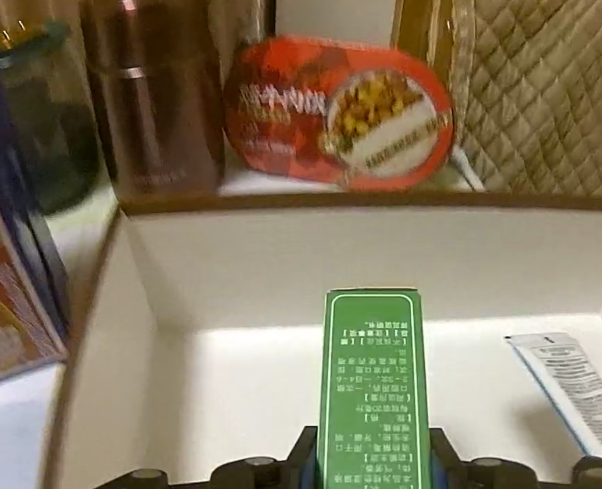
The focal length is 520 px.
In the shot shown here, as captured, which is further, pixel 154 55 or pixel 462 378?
pixel 154 55

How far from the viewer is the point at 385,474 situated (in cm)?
11.9

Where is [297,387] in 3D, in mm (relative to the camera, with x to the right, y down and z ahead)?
(-3, 90, 322)

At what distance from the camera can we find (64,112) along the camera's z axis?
1.388 ft

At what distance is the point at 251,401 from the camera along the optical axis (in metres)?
0.314

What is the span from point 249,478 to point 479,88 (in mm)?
503

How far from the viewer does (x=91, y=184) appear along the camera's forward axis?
0.476m

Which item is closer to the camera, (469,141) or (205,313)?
(205,313)

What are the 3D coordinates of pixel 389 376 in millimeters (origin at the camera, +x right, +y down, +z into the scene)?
(24, 36, 137)

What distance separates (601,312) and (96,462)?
363 millimetres

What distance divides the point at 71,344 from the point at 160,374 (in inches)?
4.73

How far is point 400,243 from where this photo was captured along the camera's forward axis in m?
0.302

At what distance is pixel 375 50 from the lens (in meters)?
0.412

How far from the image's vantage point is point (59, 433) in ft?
0.593

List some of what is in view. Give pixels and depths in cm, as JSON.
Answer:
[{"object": "brown flask", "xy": [153, 87], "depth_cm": 38.8}, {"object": "tall green carton", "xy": [372, 400], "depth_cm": 13.3}, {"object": "quilted beige cover", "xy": [571, 87], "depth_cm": 51.5}, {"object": "red round food tub", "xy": [338, 112], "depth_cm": 44.1}]

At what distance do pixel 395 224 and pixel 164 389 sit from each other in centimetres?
17.8

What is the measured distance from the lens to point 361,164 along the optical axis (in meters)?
0.458

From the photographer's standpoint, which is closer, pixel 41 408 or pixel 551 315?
pixel 41 408
